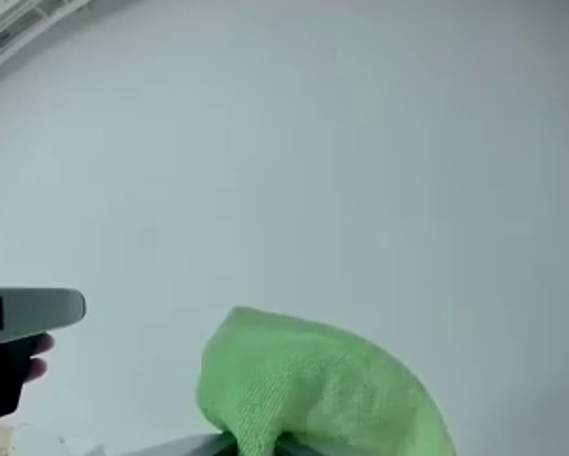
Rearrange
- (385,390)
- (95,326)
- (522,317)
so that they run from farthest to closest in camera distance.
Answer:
(95,326) → (522,317) → (385,390)

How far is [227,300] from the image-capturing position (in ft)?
2.578

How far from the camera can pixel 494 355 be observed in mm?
685

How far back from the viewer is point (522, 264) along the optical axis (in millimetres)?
739

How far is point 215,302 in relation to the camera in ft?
2.584

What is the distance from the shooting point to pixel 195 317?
783 millimetres

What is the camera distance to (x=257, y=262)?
803 millimetres

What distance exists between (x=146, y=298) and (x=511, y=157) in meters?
1.253

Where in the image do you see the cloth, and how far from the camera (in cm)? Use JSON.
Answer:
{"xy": [325, 390], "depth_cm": 9.6}

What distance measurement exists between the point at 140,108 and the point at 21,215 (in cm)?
67.8

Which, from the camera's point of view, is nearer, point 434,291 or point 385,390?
point 385,390

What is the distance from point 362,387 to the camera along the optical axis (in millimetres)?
100

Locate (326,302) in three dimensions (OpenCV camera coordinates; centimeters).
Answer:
(11.9, 20.1, 76.2)

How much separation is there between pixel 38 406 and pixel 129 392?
509 mm

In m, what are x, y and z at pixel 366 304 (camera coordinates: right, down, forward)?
(0.229, 0.203, 0.751)

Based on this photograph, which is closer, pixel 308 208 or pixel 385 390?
pixel 385 390

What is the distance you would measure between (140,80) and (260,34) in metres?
0.470

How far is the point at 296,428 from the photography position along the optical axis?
88 millimetres
